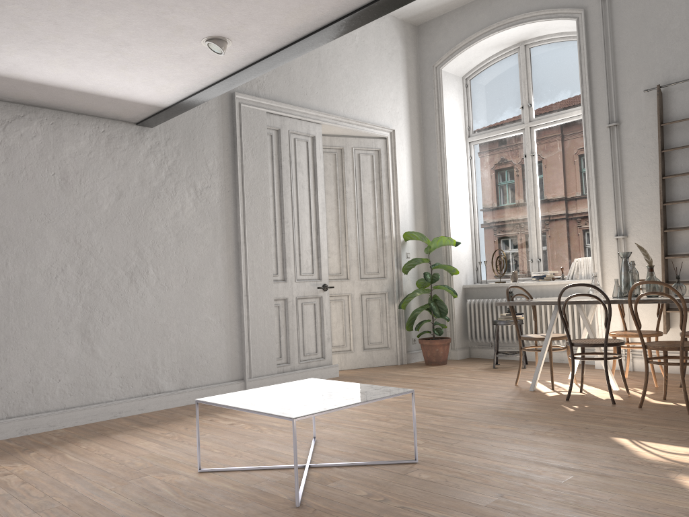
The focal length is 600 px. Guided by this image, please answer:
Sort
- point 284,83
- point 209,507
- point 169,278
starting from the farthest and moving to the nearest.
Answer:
point 284,83 > point 169,278 > point 209,507

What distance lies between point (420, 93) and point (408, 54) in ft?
1.69

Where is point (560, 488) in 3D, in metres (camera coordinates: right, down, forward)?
(0.99, 1.03, 2.73)

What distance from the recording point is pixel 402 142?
764 centimetres

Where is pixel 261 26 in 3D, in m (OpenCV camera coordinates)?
(-0.47, -1.34, 3.38)

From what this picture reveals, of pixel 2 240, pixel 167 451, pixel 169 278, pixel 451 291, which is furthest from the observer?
pixel 451 291

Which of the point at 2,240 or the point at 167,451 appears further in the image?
the point at 2,240

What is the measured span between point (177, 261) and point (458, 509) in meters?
3.58

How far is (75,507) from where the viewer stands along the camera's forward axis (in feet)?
9.11

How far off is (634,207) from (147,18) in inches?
194

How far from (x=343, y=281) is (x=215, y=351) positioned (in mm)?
2068

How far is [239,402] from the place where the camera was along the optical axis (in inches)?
122

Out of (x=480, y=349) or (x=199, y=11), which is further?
(x=480, y=349)

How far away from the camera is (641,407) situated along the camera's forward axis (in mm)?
4317

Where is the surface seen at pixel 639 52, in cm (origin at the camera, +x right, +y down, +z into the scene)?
(295, -211, 597)

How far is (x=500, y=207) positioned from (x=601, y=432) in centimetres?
439

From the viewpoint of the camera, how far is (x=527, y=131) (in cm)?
736

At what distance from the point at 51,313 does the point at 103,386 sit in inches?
28.4

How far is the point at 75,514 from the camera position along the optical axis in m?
2.69

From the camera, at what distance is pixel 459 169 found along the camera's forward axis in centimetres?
785

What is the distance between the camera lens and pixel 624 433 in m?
3.64

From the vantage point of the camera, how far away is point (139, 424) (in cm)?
456

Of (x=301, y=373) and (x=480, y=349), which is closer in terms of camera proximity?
(x=301, y=373)
